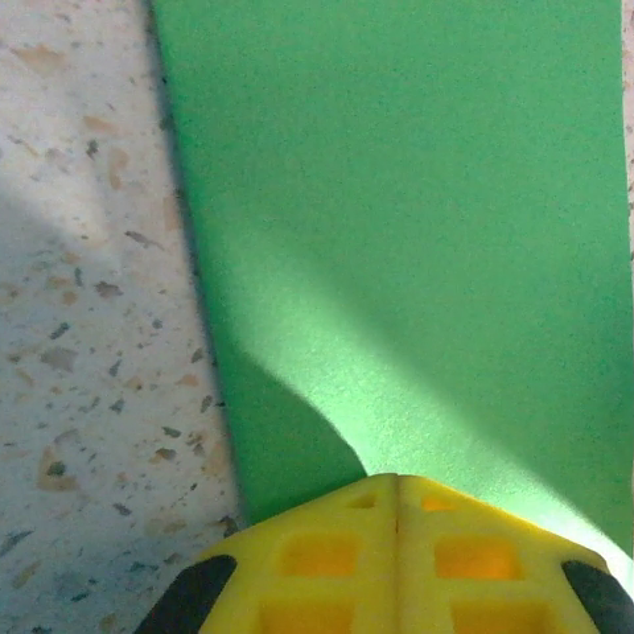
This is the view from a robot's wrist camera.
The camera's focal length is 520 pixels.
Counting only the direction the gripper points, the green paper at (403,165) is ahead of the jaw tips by 2.0 cm.
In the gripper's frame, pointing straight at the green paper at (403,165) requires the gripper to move up.
